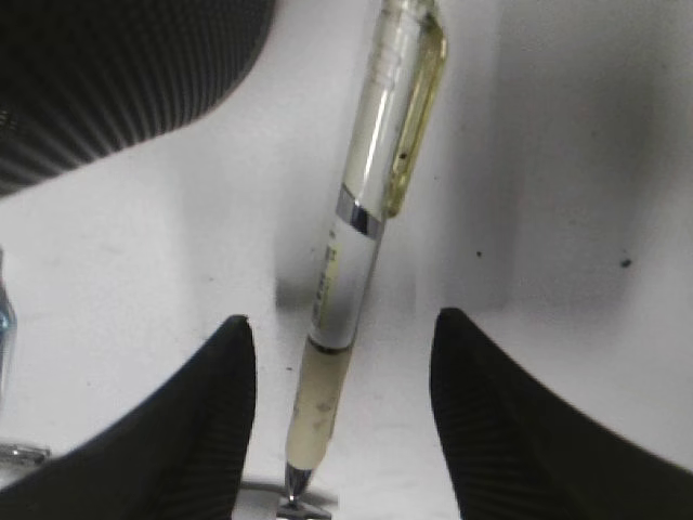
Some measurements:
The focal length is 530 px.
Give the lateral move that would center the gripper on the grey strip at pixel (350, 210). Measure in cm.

right 0.2 cm

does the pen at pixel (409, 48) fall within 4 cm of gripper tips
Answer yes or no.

no

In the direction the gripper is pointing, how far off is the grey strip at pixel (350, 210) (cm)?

about 1.7 cm

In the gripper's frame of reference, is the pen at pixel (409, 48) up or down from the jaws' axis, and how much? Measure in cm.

up 6.3 cm

